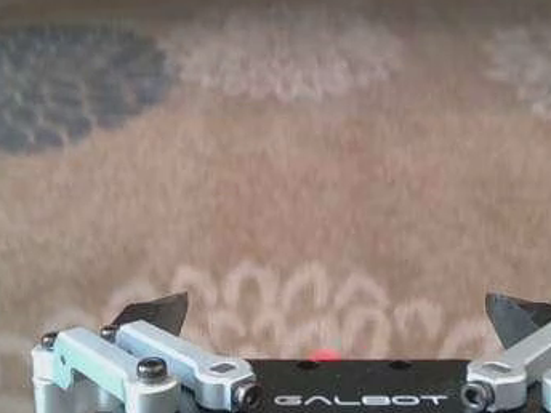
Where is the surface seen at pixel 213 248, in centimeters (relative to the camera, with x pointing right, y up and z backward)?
(-4.9, -3.3, -51.3)

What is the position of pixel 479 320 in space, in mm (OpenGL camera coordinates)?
(146, -82, -448)

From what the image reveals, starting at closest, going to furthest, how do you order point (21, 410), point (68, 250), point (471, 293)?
point (21, 410)
point (471, 293)
point (68, 250)

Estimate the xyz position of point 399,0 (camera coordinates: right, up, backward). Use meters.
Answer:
(0.208, 0.344, -1.017)

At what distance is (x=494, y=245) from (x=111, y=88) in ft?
1.554

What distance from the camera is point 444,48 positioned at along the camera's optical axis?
2.805ft

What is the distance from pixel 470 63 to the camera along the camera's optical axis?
0.814 metres

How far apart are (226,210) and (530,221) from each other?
0.266 meters

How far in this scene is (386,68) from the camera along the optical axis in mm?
797

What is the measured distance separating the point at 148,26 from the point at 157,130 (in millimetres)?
316

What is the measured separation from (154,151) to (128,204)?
89mm

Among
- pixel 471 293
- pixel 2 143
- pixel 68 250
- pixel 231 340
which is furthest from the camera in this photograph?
pixel 2 143

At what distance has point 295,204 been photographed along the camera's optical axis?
562 millimetres

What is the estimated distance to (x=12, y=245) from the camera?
0.517 meters

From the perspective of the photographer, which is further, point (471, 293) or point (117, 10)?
point (117, 10)

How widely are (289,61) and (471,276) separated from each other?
432mm

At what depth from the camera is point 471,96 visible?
0.734 metres

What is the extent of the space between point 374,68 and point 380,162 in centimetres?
22.7

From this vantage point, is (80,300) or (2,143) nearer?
(80,300)

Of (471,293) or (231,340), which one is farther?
(471,293)

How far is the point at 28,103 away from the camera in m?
0.718

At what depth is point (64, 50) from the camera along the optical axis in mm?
840

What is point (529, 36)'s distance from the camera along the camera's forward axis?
35.37 inches
